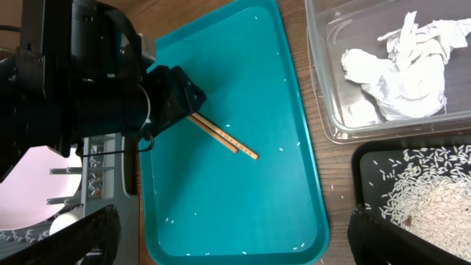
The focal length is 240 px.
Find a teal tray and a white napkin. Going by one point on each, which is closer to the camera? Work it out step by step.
Teal tray: pixel (241, 205), depth ≈ 35.8 cm
White napkin: pixel (402, 79), depth ≈ 25.9 cm
Compare the depths: 25.9 < 35.8
Answer: white napkin
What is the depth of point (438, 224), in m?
0.253
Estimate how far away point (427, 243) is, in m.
0.065
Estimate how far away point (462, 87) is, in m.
0.261
